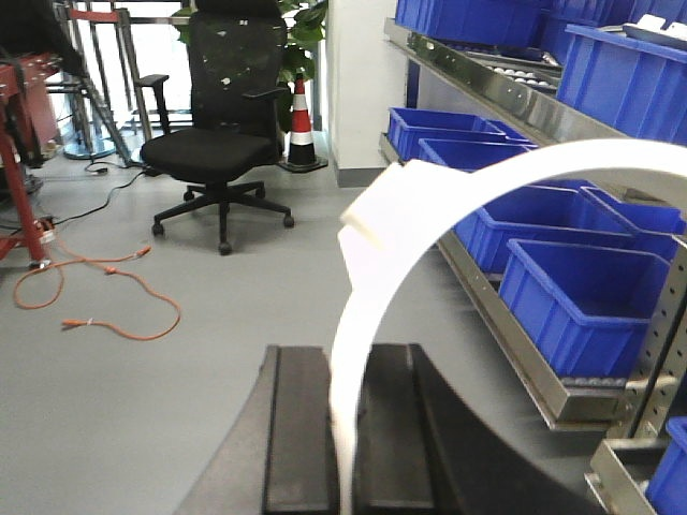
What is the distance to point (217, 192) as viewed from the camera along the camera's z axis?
2.426 meters

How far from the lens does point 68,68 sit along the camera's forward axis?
2353 mm

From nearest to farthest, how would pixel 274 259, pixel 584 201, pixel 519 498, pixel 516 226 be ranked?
pixel 519 498
pixel 516 226
pixel 584 201
pixel 274 259

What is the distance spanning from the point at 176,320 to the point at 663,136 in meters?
1.550

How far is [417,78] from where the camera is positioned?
2573mm

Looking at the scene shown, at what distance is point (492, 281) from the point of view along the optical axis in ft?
4.836

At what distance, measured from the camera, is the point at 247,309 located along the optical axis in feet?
6.297

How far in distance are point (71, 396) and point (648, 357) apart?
1.483 meters

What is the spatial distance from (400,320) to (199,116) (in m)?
1.419

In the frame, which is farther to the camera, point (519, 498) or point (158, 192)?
point (158, 192)

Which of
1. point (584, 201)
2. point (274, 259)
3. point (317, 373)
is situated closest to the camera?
point (317, 373)

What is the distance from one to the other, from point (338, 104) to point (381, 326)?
133.1cm

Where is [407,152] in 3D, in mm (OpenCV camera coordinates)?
(262, -379, 2270)

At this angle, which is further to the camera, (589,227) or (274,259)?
(274,259)

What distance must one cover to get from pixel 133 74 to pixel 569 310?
2.723 metres

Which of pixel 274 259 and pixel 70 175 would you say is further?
pixel 70 175

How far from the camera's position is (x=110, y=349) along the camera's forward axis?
5.649ft

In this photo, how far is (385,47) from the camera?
8.431 ft

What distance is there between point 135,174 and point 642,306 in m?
2.650

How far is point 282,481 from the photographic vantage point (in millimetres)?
74

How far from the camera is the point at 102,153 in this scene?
3281 millimetres

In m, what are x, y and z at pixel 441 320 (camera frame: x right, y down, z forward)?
(0.340, 0.282, 1.885)

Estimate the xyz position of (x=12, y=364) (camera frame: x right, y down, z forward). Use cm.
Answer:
(-103.6, 38.3, 165.0)
